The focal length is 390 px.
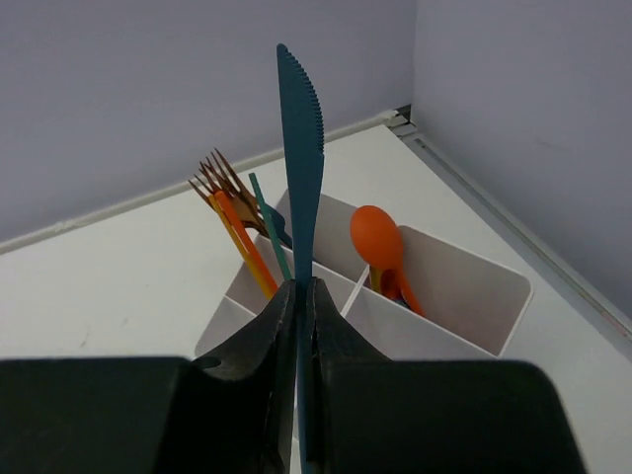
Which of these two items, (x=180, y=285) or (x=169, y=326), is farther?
(x=180, y=285)

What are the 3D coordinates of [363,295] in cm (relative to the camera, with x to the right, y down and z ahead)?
(3.1, 3.8, 26.8)

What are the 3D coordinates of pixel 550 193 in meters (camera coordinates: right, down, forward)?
(0.257, -0.052, 0.428)

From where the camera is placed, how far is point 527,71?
0.401 metres

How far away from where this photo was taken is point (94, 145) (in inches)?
20.07

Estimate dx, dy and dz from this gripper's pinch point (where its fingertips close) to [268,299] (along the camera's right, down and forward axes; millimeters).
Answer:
(-34, 28, 159)

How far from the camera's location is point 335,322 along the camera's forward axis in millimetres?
101

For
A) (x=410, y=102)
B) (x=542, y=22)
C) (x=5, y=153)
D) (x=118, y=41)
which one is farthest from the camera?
(x=410, y=102)

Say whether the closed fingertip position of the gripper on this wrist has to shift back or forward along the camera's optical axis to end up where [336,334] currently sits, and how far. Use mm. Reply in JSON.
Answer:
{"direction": "back", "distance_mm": 57}

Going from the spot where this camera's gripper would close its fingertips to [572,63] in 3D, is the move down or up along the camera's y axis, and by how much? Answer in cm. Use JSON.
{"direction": "up", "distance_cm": 17.9}

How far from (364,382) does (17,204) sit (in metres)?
0.646

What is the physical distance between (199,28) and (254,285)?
1.110 feet

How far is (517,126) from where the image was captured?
44.1 centimetres

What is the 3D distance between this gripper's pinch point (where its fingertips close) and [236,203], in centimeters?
16.8

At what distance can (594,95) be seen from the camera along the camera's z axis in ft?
1.121

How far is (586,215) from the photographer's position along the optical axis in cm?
39.3

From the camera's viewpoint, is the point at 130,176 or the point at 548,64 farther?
the point at 130,176

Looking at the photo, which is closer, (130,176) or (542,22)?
(542,22)

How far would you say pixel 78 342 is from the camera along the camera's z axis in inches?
15.85

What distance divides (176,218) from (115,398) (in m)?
0.521

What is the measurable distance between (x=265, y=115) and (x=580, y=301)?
1.489 ft

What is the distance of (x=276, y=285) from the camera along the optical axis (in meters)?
0.305

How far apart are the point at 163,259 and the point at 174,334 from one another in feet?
0.374

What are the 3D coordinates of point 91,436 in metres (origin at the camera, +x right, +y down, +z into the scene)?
(-0.018, 0.015, 0.030)

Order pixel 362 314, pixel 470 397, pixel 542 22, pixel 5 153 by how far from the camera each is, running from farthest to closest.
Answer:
pixel 5 153
pixel 542 22
pixel 362 314
pixel 470 397

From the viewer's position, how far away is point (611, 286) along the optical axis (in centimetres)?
38.8

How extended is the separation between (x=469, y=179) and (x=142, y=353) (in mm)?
453
